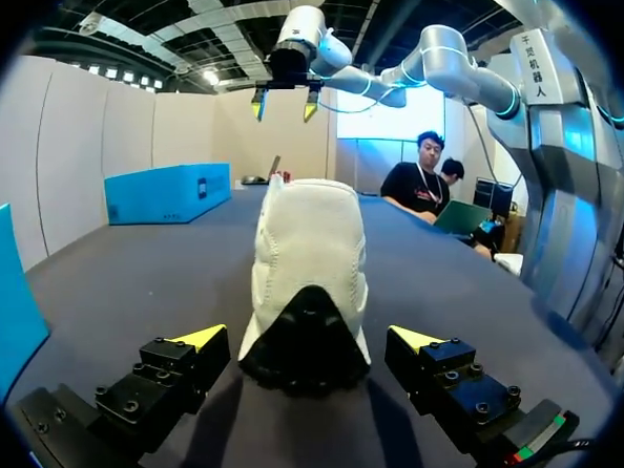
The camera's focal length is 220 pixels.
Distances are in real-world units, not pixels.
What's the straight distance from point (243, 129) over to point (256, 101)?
It's about 235.7 centimeters.
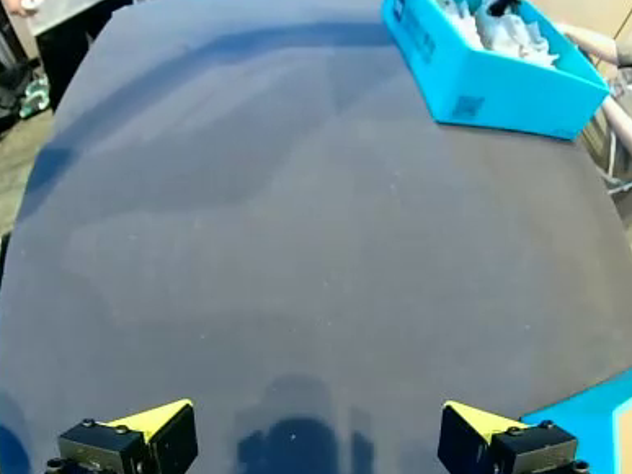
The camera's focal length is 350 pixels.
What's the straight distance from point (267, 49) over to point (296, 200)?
It's about 33.2 centimeters.
